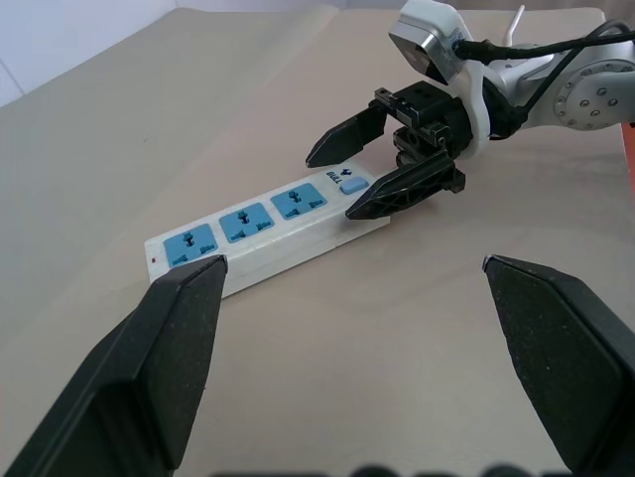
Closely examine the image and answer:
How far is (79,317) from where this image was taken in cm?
29.1

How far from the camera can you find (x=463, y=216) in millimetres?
315

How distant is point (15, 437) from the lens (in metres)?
0.23

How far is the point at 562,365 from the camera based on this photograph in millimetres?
71

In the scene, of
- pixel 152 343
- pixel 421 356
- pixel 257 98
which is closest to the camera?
pixel 152 343

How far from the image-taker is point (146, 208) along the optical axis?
1.224 feet

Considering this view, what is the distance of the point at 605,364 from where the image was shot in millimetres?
60

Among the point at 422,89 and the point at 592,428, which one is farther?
the point at 422,89

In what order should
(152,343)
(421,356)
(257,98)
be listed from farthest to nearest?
(257,98) > (421,356) > (152,343)

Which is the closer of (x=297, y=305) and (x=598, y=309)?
(x=598, y=309)

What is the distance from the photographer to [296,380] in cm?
23.7

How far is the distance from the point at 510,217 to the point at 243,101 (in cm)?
35.1

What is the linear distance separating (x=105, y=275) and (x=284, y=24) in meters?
0.57

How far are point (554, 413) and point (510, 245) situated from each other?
0.24m

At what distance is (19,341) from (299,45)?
0.54 meters

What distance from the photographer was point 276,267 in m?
0.29

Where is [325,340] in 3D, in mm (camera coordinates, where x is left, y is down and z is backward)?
(-5, 66, -253)

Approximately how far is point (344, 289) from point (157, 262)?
133 millimetres

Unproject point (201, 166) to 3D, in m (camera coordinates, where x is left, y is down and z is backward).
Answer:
(0.122, -0.074, -0.409)

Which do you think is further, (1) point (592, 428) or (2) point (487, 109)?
(2) point (487, 109)

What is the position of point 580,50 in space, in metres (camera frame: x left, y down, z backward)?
(-0.176, -0.126, -0.261)

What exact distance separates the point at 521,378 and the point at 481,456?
0.14 meters

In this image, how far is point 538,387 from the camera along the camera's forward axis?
0.262ft
